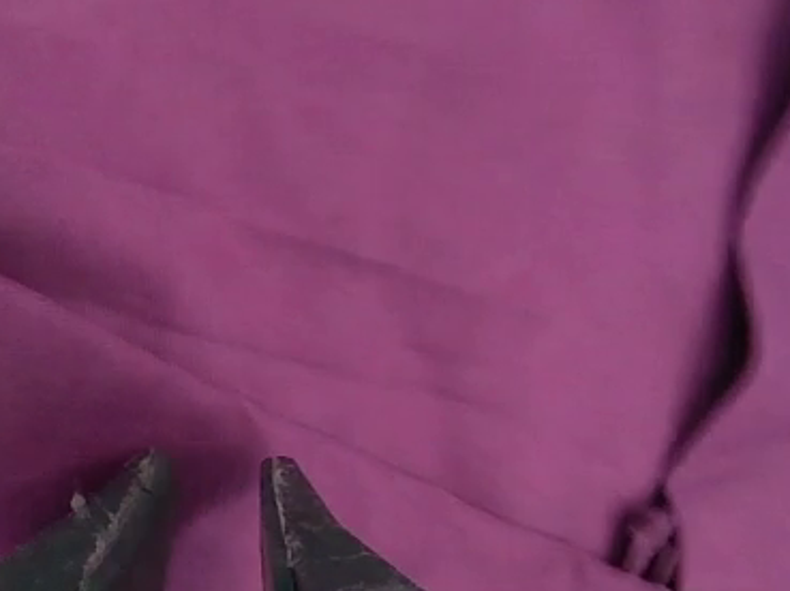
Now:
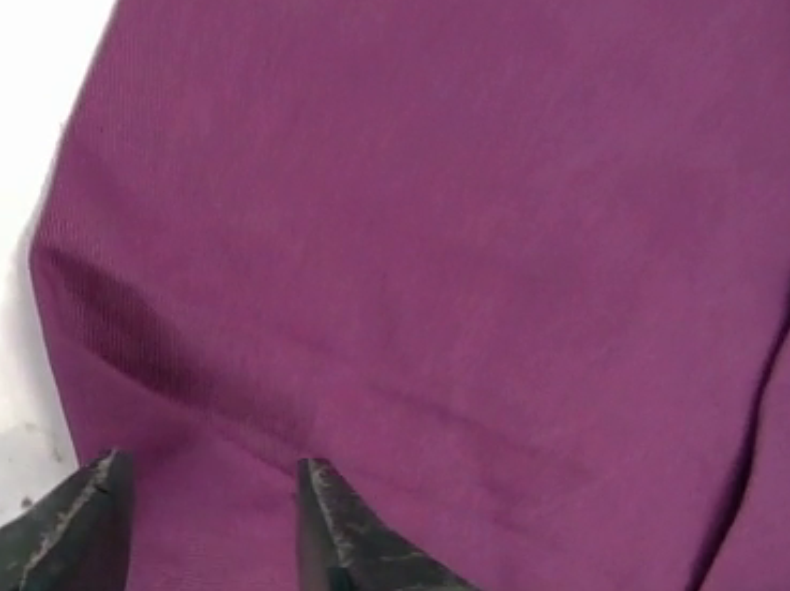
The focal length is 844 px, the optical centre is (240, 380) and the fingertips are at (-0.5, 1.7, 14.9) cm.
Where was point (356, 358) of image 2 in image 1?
[220, 197]
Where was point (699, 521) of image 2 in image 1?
[680, 363]
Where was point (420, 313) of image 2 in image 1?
[304, 122]
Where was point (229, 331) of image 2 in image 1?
[31, 171]
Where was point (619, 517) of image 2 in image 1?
[584, 369]
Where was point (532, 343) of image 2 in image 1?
[457, 154]
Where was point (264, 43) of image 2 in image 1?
out of view
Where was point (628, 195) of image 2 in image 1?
out of view
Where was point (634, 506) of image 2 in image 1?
[601, 354]
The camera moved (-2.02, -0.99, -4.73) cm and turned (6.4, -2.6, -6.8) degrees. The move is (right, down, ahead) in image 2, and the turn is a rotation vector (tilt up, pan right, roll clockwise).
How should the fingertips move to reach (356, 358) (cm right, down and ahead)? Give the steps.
Match in image 1: (220, 197)
Lens distortion: small
With the camera's turn undone = (220, 197) rotated by (-6.4, 2.6, 6.8) degrees = (274, 295)
Parallax in x = 274 - 356 = -82 px
Pixels from centre = 274 - 240 = 34 px
Depth = (focal length × move right - pixels from centre × move ahead) / parallax = (844 × (-2.02) - 34 × (-4.73)) / (-82) = (-1704.88 - (-160.82)) / (-82) = -1544.06 / (-82) = 18.8 cm
Right of the camera = (x - centre x) × depth / focal length = (356 - 240) × 18.8 / 844 = 2.6 cm
Down from the camera = (y - centre y) × depth / focal length = (358 - 380) × 18.8 / 844 = -0.5 cm
Offset = (right, down, depth) - fingertips = (2.6, -0.5, 18.8) - (-0.5, 1.7, 14.9) = (3.1, -2.2, 3.9) cm
Between the fingers? no
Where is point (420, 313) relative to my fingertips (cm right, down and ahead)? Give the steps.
Match in image 1: (304, 122)
Lens distortion: small
With the camera's turn undone = (304, 122) rotated by (-6.4, 2.6, 6.8) degrees = (364, 232)
Parallax in y = 232 - 313 = -81 px
Pixels from centre = 232 - 380 = -148 px
Depth = (focal length × move down - pixels from centre × move ahead) / parallax = (844 × (-0.99) - (-148) × (-4.73)) / (-81) = (-835.56 - 700.04) / (-81) = -1535.6 / (-81) = 19.0 cm
Right of the camera = (x - centre x) × depth / focal length = (420 - 240) × 19.0 / 844 = 4.1 cm
Down from the camera = (y - centre y) × depth / focal length = (313 - 380) × 19.0 / 844 = -1.5 cm
Offset = (right, down, depth) - fingertips = (4.1, -1.5, 19.0) - (-0.5, 1.7, 14.9) = (4.6, -3.2, 4.1) cm
Between the fingers? no
